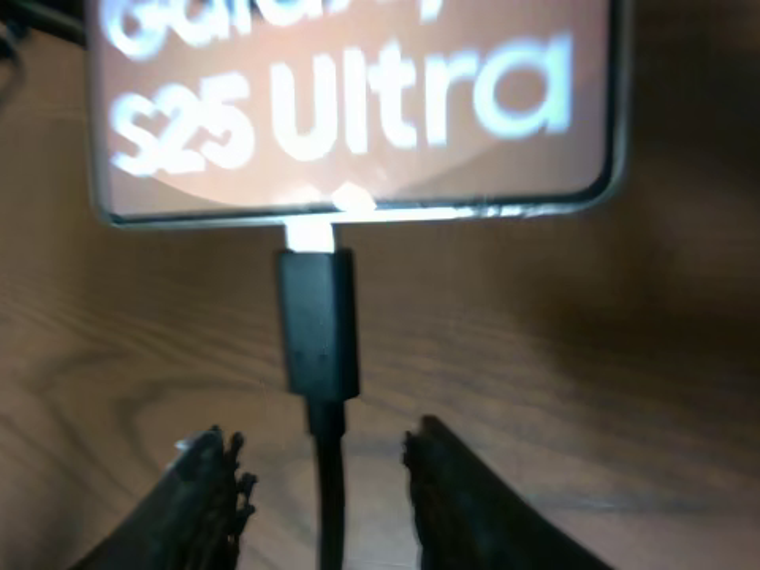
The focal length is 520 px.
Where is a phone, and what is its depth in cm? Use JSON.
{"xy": [339, 110], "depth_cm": 6.5}
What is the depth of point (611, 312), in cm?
20.3
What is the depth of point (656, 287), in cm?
19.9
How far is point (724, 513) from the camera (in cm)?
17.0
